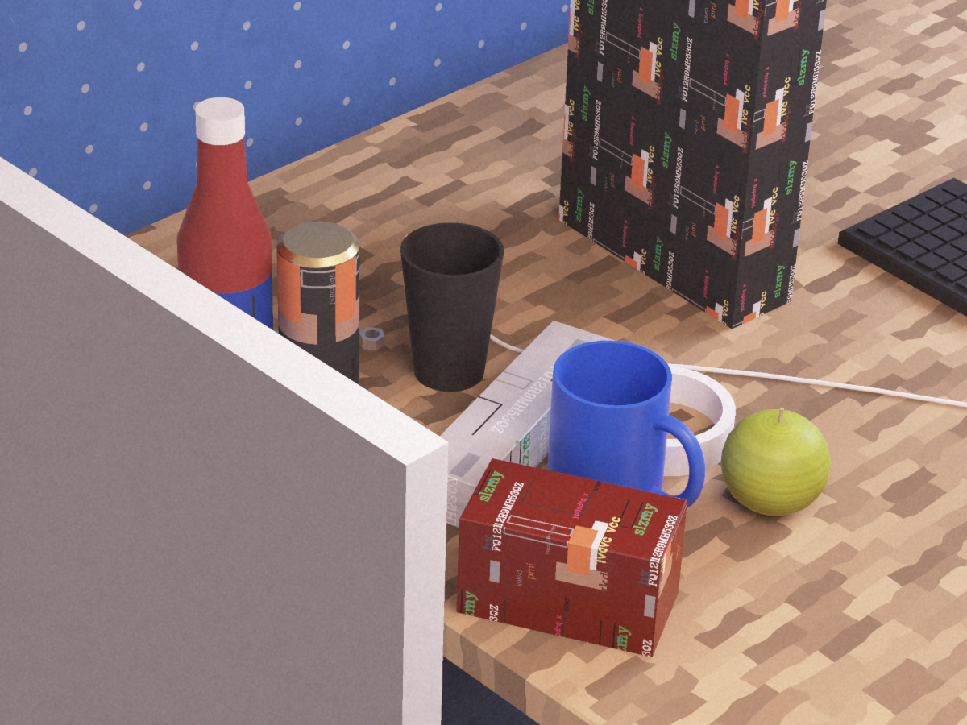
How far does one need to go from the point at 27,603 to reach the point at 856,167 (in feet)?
3.365

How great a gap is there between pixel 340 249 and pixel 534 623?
0.910 ft

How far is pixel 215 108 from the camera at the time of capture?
61.48 inches

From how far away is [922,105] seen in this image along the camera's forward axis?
2078 millimetres

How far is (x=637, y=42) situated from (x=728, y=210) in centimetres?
13.4

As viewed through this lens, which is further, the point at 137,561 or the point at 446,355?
the point at 446,355

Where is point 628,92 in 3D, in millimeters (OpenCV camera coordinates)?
(103, -191, 1790)

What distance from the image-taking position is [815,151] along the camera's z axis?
2009 mm

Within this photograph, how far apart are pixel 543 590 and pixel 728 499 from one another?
186mm

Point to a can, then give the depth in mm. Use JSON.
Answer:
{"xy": [321, 293], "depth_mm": 1615}

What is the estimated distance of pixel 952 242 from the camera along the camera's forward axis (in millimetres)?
1867

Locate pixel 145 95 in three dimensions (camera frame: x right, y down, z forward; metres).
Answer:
(-0.276, -0.218, 2.069)

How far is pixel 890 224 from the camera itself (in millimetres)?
1886

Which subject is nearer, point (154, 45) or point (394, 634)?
point (394, 634)

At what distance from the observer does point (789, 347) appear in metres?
1.777

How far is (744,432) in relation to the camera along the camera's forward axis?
5.227 feet

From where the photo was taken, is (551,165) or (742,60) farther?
(551,165)

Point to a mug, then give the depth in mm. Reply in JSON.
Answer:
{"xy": [617, 430], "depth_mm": 1549}

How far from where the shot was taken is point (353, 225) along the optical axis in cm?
189.4
